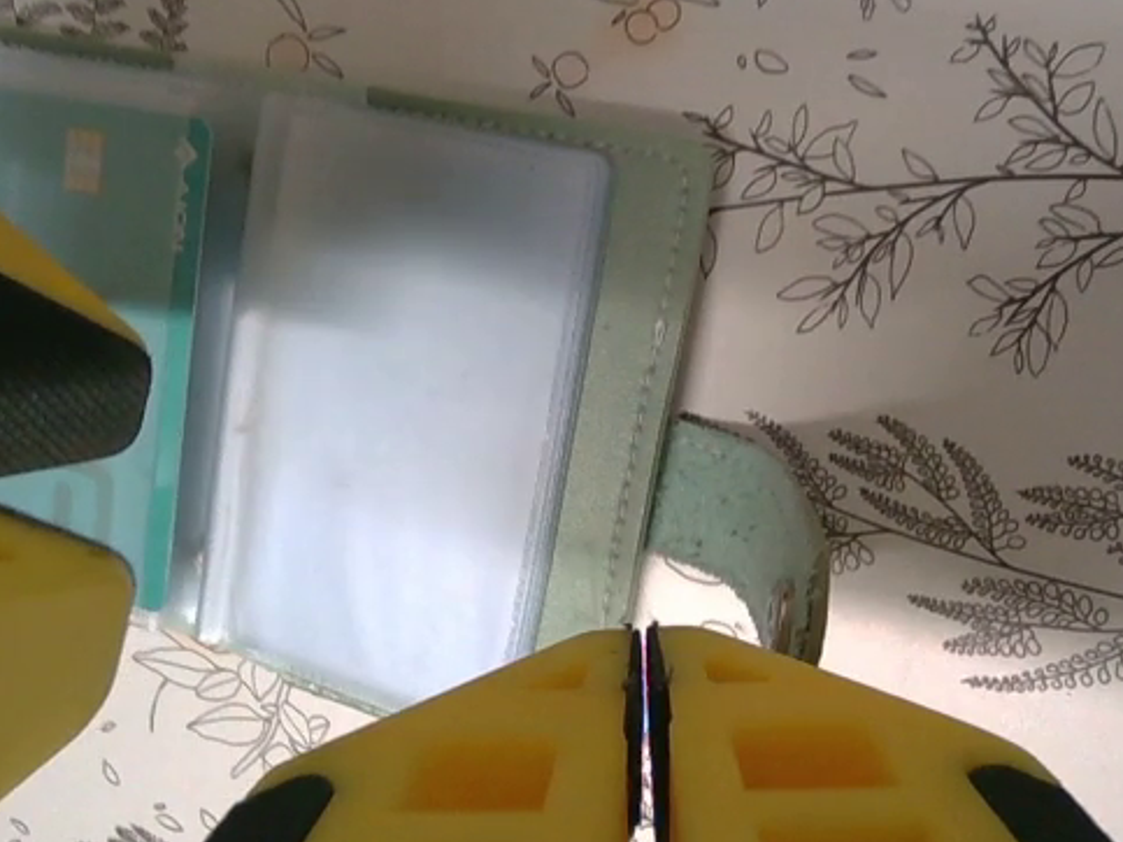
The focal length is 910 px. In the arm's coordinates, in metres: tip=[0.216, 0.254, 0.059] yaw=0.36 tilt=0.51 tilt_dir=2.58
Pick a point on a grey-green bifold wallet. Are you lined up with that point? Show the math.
Grey-green bifold wallet: pixel (433, 464)
Going straight down, the gripper lands at: (735, 555)
Gap right in the image ≈ -0.048 m
Gap up in the image ≈ 0.012 m
Image right, in the arm's axes = (cos(yaw), sin(yaw)) = (cos(0.36), sin(0.36)) = (0.936, 0.352)
Image up, in the arm's axes = (-sin(yaw), cos(yaw)) = (-0.352, 0.936)
Move = gap right · image right + gap up · image up = -0.048 · (0.936, 0.352) + 0.012 · (-0.352, 0.936) = (-0.049, -0.006) m
Target = tip + move = (0.216, 0.254) + (-0.049, -0.006) = (0.167, 0.248) m
Length of the move = √((-0.049)² + (-0.006)²) = 0.049 m
Lined up (within 0.02 m)? 0.049 ≥ 0.02, so no
